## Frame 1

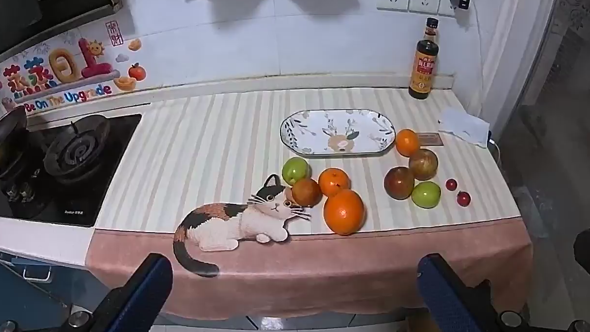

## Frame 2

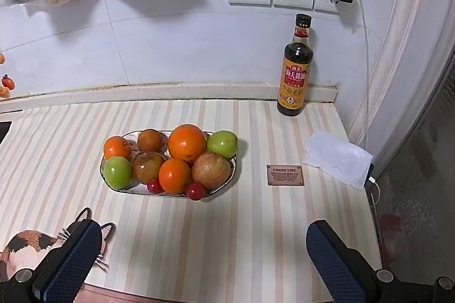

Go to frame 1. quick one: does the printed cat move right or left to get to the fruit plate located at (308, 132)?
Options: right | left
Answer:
right
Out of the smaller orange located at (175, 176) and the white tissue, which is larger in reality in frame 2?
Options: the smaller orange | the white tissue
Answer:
the white tissue
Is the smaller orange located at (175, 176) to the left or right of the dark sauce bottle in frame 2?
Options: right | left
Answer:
left
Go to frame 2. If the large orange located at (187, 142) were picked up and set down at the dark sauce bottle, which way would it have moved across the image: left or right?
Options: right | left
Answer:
right
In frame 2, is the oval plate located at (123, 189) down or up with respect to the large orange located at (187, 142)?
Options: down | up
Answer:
down
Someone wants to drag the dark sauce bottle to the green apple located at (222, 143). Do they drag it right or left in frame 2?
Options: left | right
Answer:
left
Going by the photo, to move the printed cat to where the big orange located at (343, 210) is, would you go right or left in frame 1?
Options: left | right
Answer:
right
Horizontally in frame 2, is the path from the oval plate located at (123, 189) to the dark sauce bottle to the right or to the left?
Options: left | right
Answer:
right
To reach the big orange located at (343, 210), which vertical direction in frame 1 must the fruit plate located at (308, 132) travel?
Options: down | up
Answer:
down
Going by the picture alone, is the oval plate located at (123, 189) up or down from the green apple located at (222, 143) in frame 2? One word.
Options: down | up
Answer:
down
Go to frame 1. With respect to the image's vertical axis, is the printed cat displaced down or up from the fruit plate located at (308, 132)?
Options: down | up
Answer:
down
